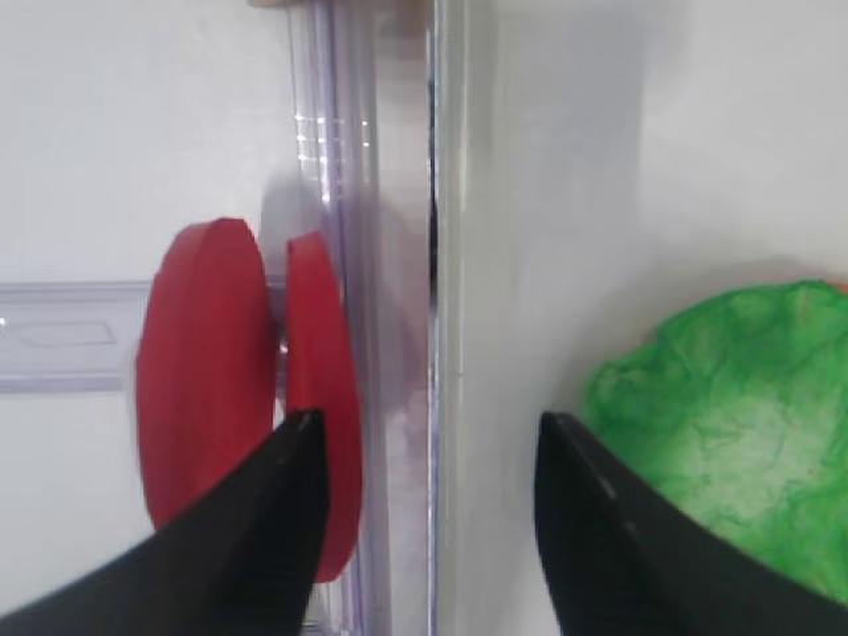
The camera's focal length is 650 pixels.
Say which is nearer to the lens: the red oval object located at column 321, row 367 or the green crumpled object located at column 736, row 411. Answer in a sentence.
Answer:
That would be the red oval object.
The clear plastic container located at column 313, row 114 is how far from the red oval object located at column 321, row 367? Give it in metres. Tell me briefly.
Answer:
Just about 0.083 m.
